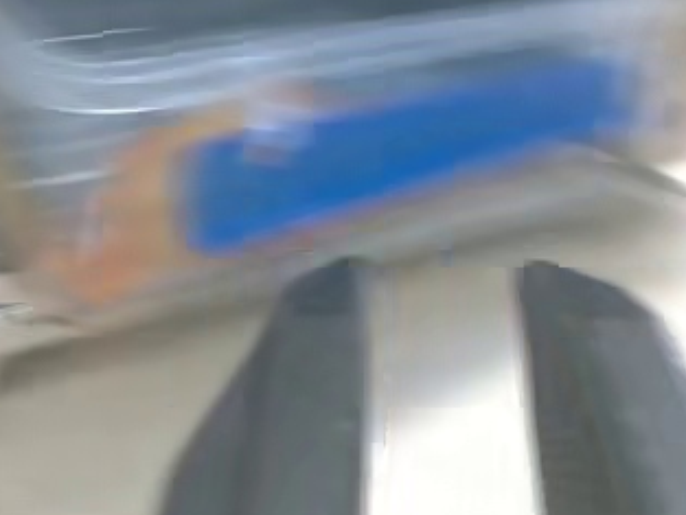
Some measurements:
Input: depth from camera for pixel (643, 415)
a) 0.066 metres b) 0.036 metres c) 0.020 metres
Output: a
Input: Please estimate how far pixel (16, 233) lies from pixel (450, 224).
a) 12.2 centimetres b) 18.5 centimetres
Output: a
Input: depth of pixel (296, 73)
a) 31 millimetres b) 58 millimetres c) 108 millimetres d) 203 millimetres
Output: d
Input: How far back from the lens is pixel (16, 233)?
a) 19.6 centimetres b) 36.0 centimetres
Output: a
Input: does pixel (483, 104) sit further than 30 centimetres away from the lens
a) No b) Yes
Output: a
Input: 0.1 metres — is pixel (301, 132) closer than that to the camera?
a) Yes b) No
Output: b
